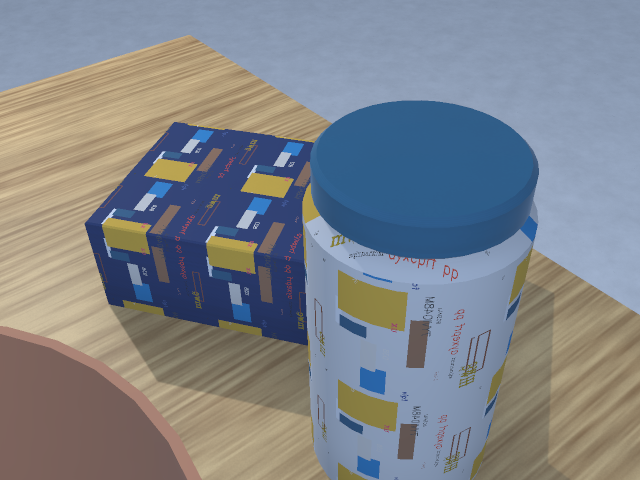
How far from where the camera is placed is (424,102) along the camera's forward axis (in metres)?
0.232

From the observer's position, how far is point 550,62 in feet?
7.270

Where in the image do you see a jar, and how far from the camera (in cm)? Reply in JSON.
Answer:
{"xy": [413, 285], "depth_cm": 19.3}

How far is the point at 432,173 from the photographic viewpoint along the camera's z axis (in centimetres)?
19.9

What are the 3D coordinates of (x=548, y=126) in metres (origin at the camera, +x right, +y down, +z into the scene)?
(0.635, -0.316, 1.909)

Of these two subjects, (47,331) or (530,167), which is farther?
(47,331)

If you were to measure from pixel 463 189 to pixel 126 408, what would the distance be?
111 mm

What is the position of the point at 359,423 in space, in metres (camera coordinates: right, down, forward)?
(0.014, 0.065, 0.243)

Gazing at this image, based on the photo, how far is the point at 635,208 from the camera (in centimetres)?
161.5

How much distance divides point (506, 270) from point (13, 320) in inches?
10.79

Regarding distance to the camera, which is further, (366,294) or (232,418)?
(232,418)

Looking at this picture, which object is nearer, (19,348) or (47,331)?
(19,348)

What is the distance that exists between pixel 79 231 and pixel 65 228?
0.010 meters

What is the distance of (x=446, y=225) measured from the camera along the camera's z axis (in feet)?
0.601

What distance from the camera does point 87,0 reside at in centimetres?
271.1

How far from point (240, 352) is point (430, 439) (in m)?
0.130

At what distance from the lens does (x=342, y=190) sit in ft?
0.635

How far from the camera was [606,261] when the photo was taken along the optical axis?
147.4 cm
